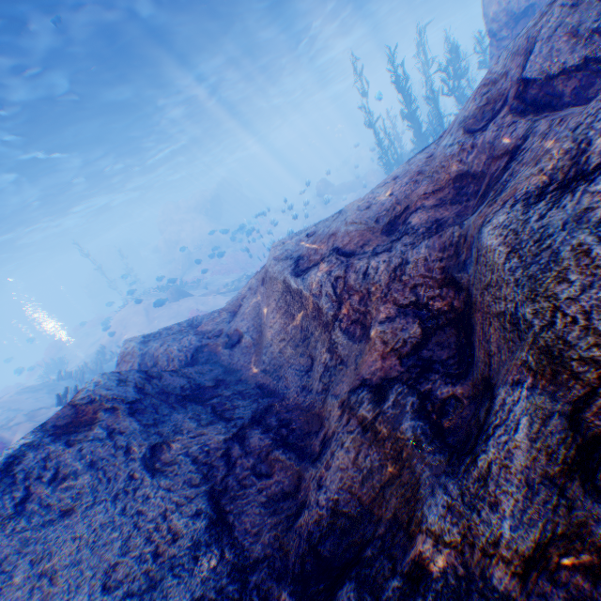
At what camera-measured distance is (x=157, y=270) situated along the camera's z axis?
42.6 m

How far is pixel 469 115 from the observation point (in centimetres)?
395

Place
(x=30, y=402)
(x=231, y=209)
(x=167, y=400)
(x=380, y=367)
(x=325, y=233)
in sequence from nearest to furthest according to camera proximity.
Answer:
(x=380, y=367) → (x=167, y=400) → (x=325, y=233) → (x=30, y=402) → (x=231, y=209)

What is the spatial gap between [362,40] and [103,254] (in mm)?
46205

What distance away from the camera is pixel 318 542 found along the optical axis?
241 cm

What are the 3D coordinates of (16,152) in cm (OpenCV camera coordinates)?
(-1445, -752, 1528)

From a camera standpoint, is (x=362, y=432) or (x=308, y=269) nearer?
(x=362, y=432)

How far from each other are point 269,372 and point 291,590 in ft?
8.26

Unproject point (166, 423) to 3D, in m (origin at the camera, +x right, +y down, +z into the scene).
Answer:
(-1.70, 1.57, 3.82)

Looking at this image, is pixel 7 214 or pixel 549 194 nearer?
pixel 549 194

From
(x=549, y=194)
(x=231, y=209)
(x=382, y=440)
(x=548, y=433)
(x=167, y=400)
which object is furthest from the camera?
(x=231, y=209)

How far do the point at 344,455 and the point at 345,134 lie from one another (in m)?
76.5

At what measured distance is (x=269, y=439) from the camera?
3516 mm

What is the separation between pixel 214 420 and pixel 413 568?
2.78 m

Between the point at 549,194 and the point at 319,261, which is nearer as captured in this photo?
the point at 549,194

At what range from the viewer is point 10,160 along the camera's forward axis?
51.3ft

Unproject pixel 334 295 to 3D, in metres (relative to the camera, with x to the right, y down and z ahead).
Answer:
(0.45, -0.07, 3.91)

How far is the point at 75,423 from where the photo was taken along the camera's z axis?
11.9 ft

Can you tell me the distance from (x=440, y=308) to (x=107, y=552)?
3.81 meters

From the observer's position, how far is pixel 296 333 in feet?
14.9

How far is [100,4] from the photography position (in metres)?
9.88

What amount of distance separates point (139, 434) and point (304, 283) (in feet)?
9.28

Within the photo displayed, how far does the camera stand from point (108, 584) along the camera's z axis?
2523 mm
